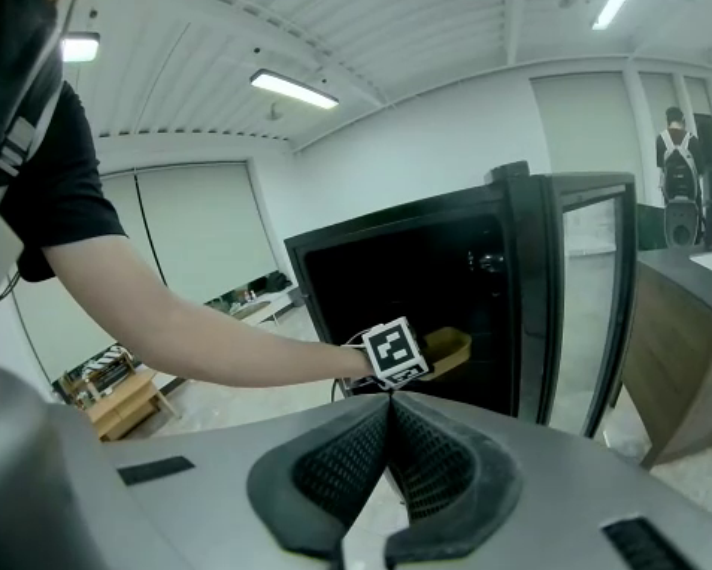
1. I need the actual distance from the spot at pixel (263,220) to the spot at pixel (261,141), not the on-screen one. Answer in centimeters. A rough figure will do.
Roughly 138 centimeters.
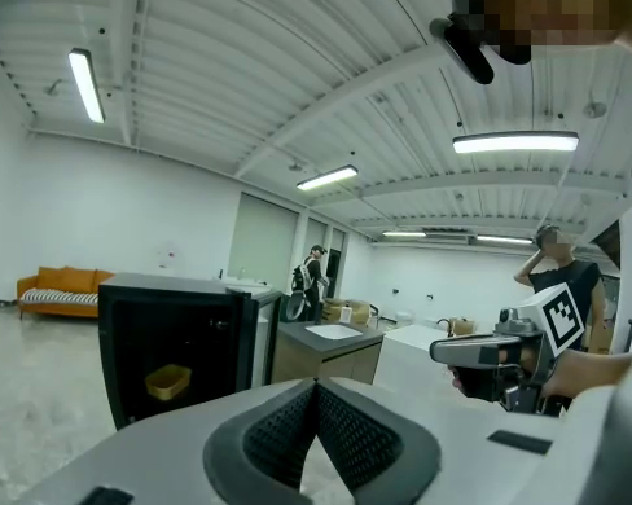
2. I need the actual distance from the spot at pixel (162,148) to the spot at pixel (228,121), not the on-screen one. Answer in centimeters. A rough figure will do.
Roughly 148 centimeters.
